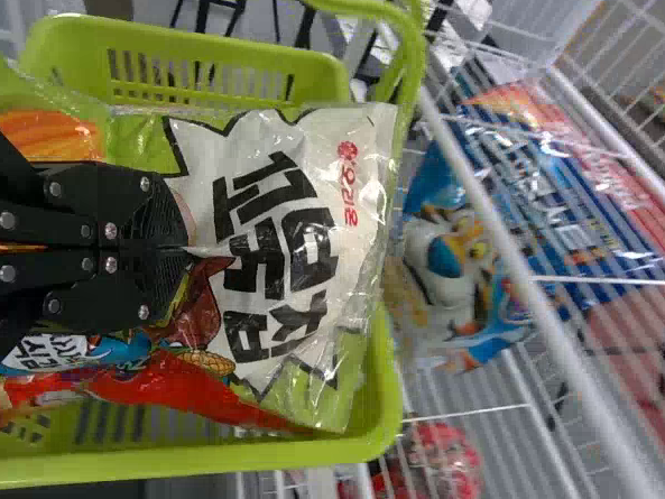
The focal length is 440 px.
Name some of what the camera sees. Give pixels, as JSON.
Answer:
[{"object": "red snack bag", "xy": [196, 394]}]

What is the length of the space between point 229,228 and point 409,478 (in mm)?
429

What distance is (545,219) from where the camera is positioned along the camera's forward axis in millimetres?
421

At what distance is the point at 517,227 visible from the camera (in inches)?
17.04

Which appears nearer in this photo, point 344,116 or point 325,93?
point 344,116

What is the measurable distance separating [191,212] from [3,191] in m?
0.094

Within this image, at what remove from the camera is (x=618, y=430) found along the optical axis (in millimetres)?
200

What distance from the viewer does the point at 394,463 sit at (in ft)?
1.799

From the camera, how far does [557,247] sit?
405mm

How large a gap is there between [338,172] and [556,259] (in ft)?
0.949

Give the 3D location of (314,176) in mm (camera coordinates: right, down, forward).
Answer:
(-8, -33, 200)

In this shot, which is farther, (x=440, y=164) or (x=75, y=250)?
(x=440, y=164)

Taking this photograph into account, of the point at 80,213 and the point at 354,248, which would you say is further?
the point at 354,248

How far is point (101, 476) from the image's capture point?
251 millimetres

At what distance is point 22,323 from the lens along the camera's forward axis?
11.2 cm

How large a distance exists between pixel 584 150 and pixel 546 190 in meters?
0.071

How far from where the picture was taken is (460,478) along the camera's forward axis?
524 mm

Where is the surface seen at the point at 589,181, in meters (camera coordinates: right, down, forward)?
(0.255, -0.068, 0.434)
